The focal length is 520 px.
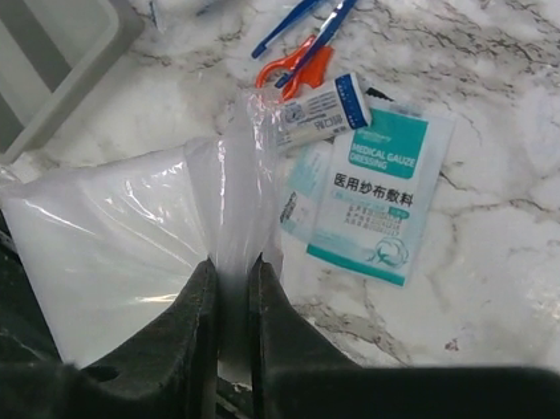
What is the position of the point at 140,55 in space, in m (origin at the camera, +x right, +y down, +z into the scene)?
(-0.090, -0.100, 0.330)

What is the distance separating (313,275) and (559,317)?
13.3 centimetres

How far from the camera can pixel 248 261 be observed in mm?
130

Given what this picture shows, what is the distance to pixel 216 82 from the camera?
31.5 centimetres

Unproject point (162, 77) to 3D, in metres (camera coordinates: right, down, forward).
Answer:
(-0.075, -0.084, 0.328)

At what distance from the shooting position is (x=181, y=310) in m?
0.103

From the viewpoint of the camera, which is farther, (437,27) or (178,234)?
(437,27)

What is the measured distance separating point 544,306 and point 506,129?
95 millimetres

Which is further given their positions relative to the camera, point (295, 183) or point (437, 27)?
point (295, 183)

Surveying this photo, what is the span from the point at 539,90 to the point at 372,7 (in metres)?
0.093

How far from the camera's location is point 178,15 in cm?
29.6

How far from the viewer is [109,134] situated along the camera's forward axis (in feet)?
1.159

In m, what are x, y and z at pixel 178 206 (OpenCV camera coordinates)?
(-0.029, -0.001, 0.149)

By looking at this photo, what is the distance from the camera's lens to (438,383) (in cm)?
3.4

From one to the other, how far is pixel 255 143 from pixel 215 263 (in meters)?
0.034

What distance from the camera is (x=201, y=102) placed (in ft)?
1.056

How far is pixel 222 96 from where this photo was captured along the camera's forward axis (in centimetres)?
31.5

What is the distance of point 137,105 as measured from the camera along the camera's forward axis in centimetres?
34.0

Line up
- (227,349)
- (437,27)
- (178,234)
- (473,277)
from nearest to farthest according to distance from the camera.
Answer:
(227,349) → (178,234) → (437,27) → (473,277)

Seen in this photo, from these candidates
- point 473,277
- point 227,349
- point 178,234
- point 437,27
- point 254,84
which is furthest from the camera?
point 254,84

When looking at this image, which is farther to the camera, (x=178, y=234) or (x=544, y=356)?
(x=544, y=356)

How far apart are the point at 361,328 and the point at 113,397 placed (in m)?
0.287

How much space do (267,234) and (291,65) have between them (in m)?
0.182
